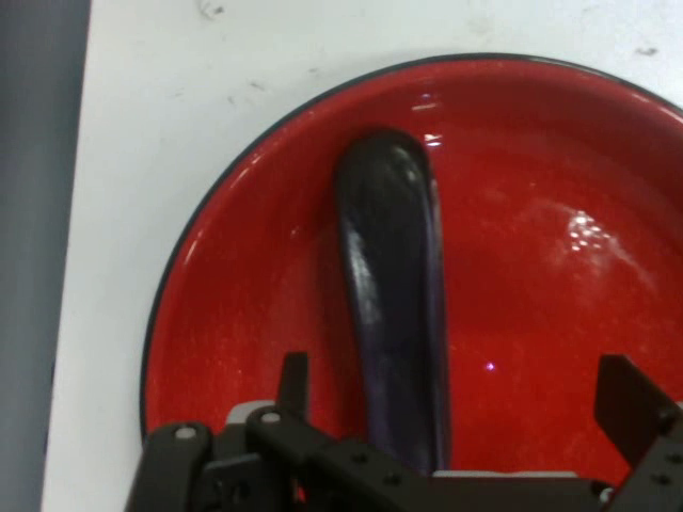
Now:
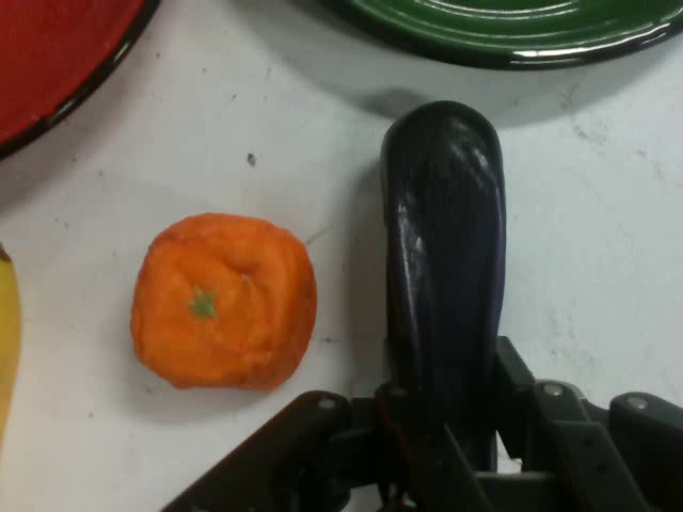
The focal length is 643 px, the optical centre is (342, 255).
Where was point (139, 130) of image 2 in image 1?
out of view
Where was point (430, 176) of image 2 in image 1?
moved
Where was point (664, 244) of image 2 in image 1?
out of view
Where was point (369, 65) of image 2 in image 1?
out of view
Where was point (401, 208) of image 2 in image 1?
moved
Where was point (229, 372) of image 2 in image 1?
out of view
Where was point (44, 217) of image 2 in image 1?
out of view
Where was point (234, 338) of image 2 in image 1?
out of view
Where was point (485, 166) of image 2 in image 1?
moved
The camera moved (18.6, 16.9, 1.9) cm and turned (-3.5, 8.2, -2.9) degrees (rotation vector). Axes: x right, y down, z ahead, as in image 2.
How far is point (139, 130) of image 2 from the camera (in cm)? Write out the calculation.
Match in image 1: out of view, so can't triangulate
Depth: about 24.1 cm
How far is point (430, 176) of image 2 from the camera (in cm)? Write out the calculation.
Match in image 1: it moved, so can't triangulate
Depth: about 17.4 cm
